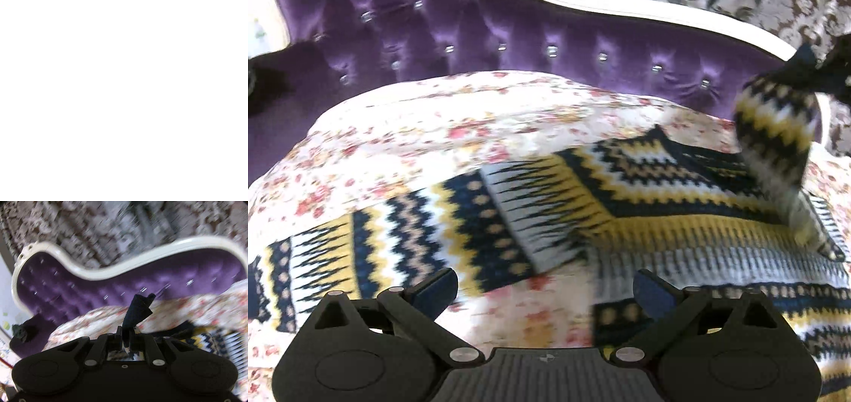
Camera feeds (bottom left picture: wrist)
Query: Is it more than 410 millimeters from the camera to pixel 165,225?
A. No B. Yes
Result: A
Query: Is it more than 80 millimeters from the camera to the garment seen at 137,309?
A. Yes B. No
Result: A
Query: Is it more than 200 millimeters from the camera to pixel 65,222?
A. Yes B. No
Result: A
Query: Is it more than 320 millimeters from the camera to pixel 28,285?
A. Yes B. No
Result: A
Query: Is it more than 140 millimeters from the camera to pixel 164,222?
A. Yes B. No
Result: A
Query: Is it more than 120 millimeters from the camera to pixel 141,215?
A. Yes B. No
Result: A
